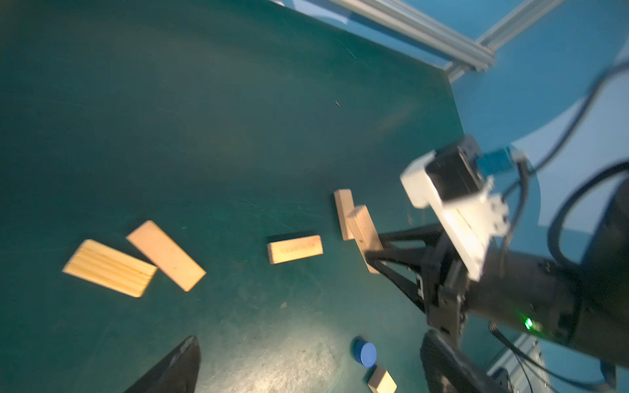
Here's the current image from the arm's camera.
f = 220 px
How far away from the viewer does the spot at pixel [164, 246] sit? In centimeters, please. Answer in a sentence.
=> The camera sees the spot at pixel [164, 246] at a depth of 22.5 cm.
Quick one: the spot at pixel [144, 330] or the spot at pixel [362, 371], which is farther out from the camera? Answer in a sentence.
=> Comparing the spot at pixel [144, 330] and the spot at pixel [362, 371], the more distant object is the spot at pixel [362, 371].
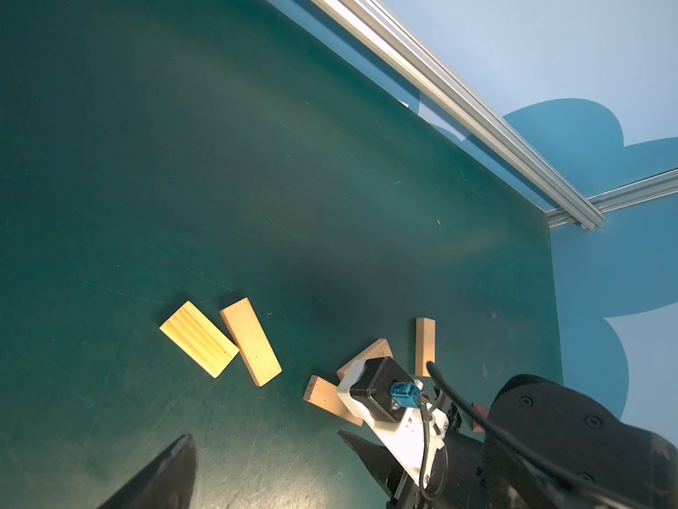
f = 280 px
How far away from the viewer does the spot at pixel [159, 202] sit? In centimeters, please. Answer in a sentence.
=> The camera sees the spot at pixel [159, 202] at a depth of 25.2 cm.
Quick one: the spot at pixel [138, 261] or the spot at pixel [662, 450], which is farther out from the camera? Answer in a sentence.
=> Comparing the spot at pixel [138, 261] and the spot at pixel [662, 450], the more distant object is the spot at pixel [138, 261].
